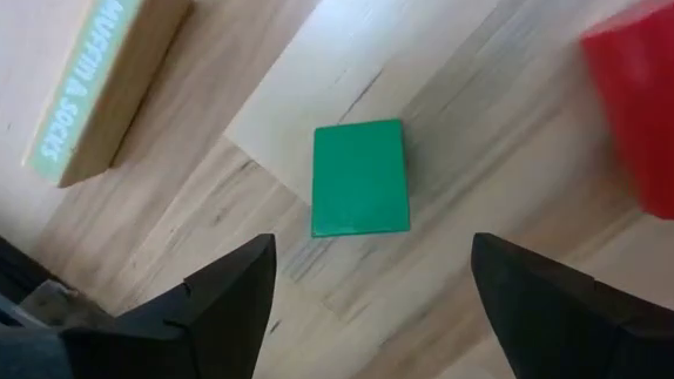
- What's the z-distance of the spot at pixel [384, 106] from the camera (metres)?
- Somewhere near 0.131 m.
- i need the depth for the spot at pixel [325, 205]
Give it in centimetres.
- The spot at pixel [325, 205] sits about 12.3 cm away.
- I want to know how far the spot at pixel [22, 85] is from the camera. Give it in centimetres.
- Roughly 14.4 cm from the viewpoint.
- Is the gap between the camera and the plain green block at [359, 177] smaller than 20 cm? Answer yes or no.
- Yes
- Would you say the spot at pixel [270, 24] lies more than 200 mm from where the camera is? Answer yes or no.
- No
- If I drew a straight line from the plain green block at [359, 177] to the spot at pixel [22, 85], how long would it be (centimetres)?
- Close to 13.4 cm.
